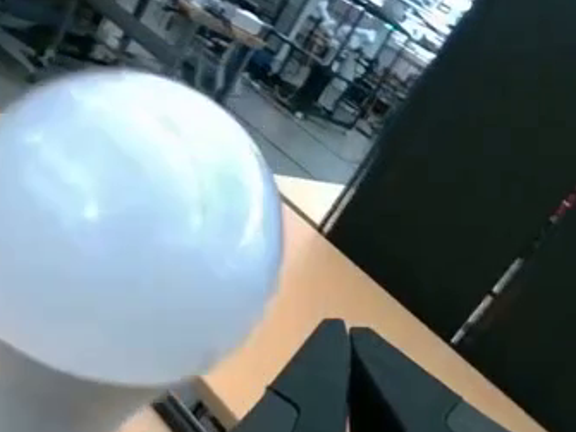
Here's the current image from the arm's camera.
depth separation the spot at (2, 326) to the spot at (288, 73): 6.46 m
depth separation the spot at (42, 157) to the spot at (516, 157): 1.16 m
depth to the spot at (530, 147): 1.24 m
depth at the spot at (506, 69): 1.28 m
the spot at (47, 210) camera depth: 0.08 m
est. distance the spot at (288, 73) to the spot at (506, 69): 5.45 m
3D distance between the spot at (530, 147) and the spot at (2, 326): 1.30 m
